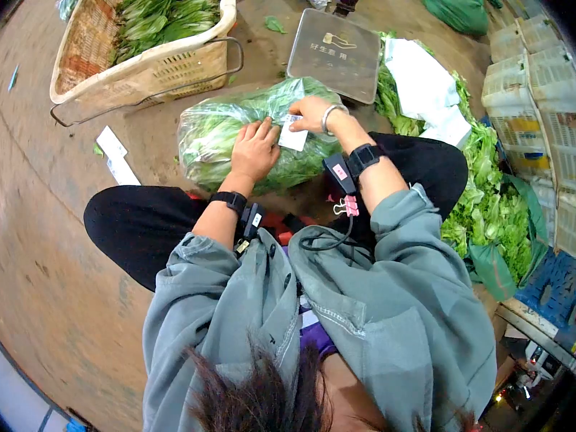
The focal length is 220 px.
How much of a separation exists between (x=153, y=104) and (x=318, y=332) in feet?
2.456

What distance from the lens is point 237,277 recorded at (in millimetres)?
256

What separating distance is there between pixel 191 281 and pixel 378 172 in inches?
11.94

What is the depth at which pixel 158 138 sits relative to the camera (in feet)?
1.995

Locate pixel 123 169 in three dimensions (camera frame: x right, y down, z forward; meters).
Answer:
(-0.562, -0.163, 0.592)

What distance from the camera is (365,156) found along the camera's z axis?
321mm

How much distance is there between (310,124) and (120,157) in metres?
0.657

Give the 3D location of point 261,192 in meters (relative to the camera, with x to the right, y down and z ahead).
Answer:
(-0.058, -0.051, 0.480)

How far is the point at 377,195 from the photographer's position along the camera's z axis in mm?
321

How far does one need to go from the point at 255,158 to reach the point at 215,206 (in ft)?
0.408

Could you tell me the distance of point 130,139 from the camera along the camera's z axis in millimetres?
581

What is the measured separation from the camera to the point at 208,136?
41.4 cm

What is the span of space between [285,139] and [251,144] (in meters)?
0.072

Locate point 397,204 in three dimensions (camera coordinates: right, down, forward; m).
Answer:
(0.158, -0.017, 0.293)

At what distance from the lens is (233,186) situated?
38.0 cm

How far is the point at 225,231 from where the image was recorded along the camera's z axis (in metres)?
0.342

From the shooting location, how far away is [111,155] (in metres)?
0.572
